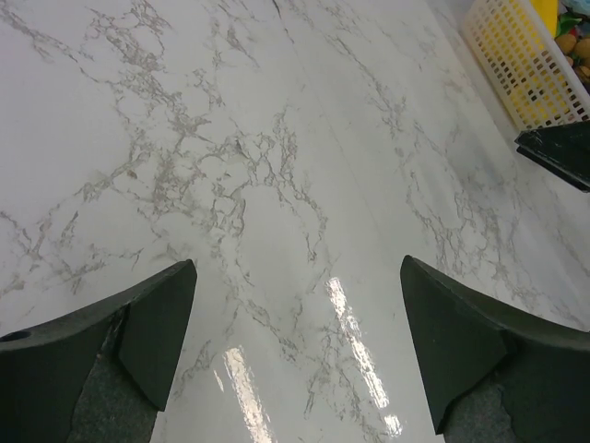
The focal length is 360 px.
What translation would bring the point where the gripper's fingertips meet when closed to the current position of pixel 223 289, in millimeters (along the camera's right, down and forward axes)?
(-54, 30, 113)

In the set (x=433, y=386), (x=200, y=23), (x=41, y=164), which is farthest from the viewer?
(x=200, y=23)

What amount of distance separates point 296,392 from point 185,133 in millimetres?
219

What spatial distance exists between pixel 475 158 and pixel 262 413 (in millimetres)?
413

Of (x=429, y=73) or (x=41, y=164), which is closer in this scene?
(x=41, y=164)

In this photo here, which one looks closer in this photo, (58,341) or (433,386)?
(58,341)

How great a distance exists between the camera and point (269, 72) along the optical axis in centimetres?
36.7

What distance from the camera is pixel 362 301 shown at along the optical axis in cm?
31.3

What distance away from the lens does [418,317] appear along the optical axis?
0.128 meters

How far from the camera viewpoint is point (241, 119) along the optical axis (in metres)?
0.328

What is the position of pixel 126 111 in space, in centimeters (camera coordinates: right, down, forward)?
(-13.6, -8.7, 28.0)

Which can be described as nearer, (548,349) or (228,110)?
(548,349)

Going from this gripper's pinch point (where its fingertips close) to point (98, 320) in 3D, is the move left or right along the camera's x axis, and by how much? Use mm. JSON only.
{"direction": "left", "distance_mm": 46}

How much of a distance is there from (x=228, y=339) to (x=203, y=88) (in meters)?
0.217

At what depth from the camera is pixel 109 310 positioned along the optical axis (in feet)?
0.300

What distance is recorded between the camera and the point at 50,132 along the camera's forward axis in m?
0.249

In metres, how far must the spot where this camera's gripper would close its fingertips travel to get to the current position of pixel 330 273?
0.164

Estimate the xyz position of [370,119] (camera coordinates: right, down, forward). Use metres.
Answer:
(0.079, -0.118, 0.410)

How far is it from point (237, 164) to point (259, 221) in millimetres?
54

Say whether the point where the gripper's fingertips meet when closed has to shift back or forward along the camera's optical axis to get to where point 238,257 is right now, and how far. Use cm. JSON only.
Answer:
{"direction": "forward", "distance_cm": 12.7}

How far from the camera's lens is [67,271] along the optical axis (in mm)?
222

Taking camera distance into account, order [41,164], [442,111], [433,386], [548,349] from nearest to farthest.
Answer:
[548,349]
[433,386]
[41,164]
[442,111]

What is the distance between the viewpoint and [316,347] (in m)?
0.278

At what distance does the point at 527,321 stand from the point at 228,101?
30.2 centimetres

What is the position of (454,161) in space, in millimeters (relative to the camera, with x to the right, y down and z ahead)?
(194, -78, 455)

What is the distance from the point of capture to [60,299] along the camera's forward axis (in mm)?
215
